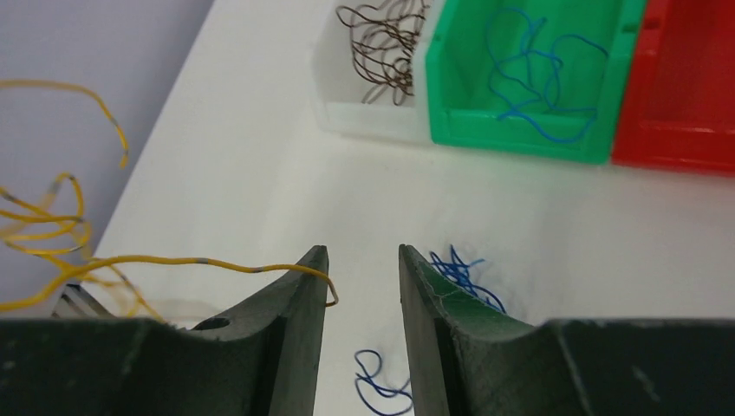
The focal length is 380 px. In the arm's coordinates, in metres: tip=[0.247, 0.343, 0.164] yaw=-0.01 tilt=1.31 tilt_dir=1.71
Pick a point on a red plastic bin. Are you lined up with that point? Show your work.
Red plastic bin: at (674, 136)
Where the gripper would land if lowered vertically: (467, 300)
Gap right in the picture ≈ 0.133 m
Gap up in the picture ≈ 0.072 m
Picture right, in the arm's axes = (cos(yaw), sin(yaw)) = (cos(-0.01), sin(-0.01)) = (1.000, -0.010)
Picture up, in the arm's axes = (-sin(yaw), cos(yaw)) = (0.010, 1.000)
Move = gap right × picture right + gap up × picture up = 0.133 × (1.000, -0.010) + 0.072 × (0.010, 1.000) = (0.134, 0.071) m
Goal = tip + move = (0.247, 0.343) + (0.134, 0.071) = (0.381, 0.414) m
Length of the move = √(0.134² + 0.071²) = 0.152 m
Lined up (within 0.02 m)? 0.152 ≥ 0.02, so no
